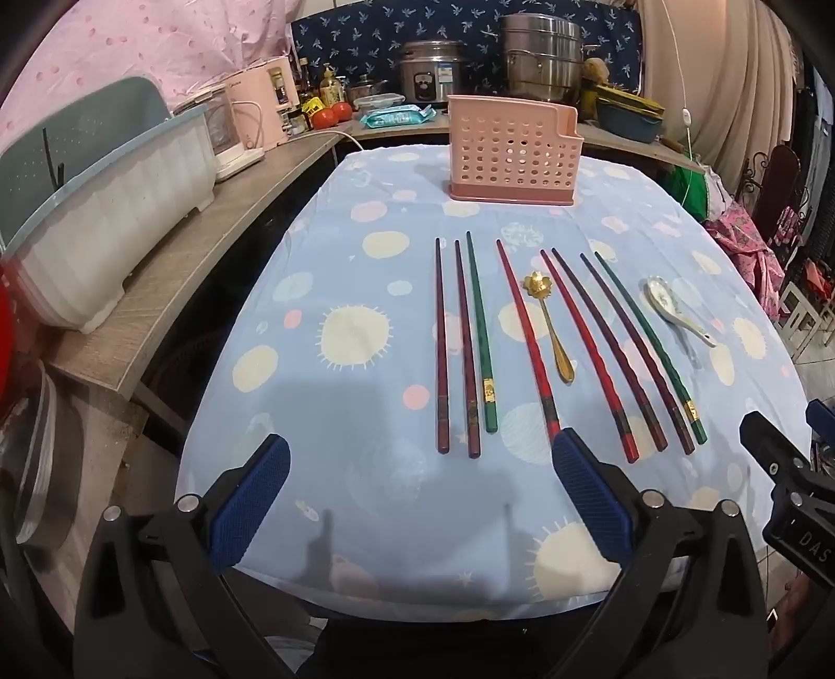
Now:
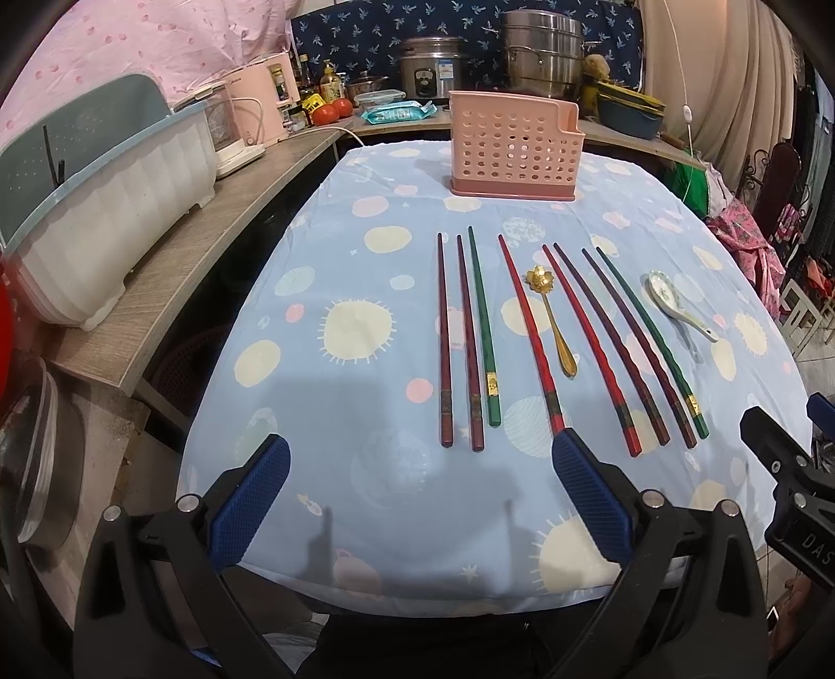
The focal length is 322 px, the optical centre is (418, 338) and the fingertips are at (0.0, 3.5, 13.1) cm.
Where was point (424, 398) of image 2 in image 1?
[420, 404]
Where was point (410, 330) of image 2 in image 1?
[407, 336]
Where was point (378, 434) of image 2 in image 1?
[375, 442]
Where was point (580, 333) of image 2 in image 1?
[578, 339]
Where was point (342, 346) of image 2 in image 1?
[339, 351]
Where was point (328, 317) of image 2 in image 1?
[326, 323]
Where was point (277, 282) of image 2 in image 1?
[276, 287]
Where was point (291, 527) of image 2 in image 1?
[289, 532]
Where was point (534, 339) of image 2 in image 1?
[531, 345]
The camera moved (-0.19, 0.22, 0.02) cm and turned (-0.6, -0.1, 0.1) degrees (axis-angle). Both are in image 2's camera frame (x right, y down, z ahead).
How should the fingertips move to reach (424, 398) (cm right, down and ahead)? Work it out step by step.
Same point in image 1: (420, 404)
Lens distortion: small
With the camera's turn undone = (420, 404) rotated by (0.6, 0.1, -0.1) degrees = (421, 400)
Disparity in x = 421 - 424 = -3 px, too small to triangulate
Depth ≈ 22.4 cm
Right of the camera = (x - centre x) · depth / focal length = (424 - 418) · 22.4 / 322 = 0.4 cm
Down from the camera = (y - centre y) · depth / focal length = (398 - 338) · 22.4 / 322 = 4.2 cm
From the fingertips = (right, down, depth) - fingertips = (0.4, 4.2, 22.4) - (0.0, 3.5, 13.1) = (0.4, 0.7, 9.3) cm
Is that point where the fingertips would close? no
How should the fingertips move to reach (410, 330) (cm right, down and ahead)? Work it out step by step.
Same point in image 1: (407, 336)
Lens distortion: small
With the camera's turn undone = (407, 336) rotated by (0.6, 0.1, -0.1) degrees = (408, 333)
Disparity in y = 333 - 330 = 3 px, too small to triangulate
Depth ≈ 26.3 cm
Right of the camera = (x - centre x) · depth / focal length = (410 - 418) · 26.3 / 322 = -0.7 cm
Down from the camera = (y - centre y) · depth / focal length = (330 - 338) · 26.3 / 322 = -0.7 cm
From the fingertips = (right, down, depth) - fingertips = (-0.7, -0.7, 26.3) - (0.0, 3.5, 13.1) = (-0.7, -4.2, 13.2) cm
Is that point where the fingertips would close? no
